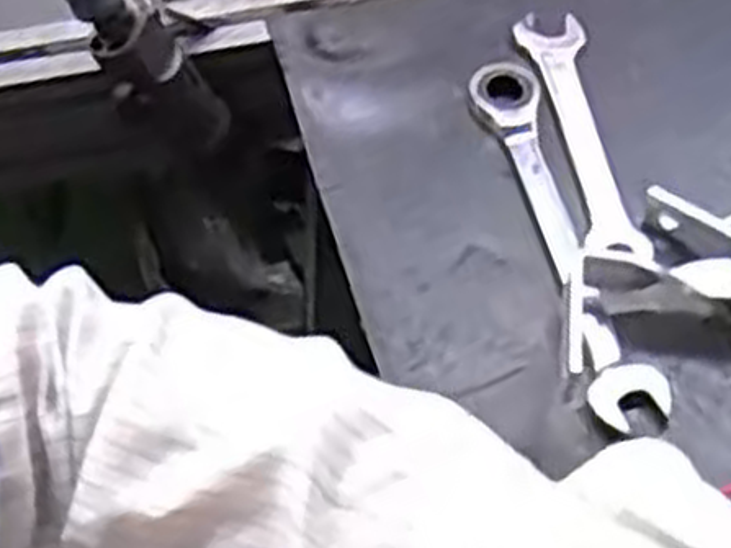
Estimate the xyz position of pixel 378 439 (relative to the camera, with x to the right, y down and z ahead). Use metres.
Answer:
(0.003, 0.037, 0.282)

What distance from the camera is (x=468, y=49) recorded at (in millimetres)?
635

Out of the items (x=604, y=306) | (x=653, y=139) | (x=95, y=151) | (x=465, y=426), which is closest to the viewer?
(x=465, y=426)

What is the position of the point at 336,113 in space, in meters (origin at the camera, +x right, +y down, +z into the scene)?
(-0.014, -0.077, 0.615)

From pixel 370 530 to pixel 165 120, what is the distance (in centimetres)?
42.4

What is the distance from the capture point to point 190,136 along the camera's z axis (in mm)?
664

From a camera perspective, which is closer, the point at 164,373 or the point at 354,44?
the point at 164,373

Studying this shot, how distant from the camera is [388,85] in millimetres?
626

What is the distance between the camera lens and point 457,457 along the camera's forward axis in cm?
28.1

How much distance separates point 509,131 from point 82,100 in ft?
0.728

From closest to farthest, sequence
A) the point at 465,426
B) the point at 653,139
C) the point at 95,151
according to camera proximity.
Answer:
the point at 465,426
the point at 653,139
the point at 95,151

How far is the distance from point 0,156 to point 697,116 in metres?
0.360

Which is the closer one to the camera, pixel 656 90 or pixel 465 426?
pixel 465 426

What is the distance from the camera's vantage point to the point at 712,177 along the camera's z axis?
59.1cm

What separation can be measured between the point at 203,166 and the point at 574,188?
200 mm

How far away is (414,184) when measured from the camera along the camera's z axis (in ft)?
1.934

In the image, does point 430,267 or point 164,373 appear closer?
point 164,373

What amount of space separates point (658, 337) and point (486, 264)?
3.19 inches

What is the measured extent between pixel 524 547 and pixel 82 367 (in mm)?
125

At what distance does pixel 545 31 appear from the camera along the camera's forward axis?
0.639 m

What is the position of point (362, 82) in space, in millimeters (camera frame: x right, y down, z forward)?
(-2, -94, 628)

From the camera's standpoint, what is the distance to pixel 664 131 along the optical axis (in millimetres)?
606

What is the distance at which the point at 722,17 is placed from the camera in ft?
2.133
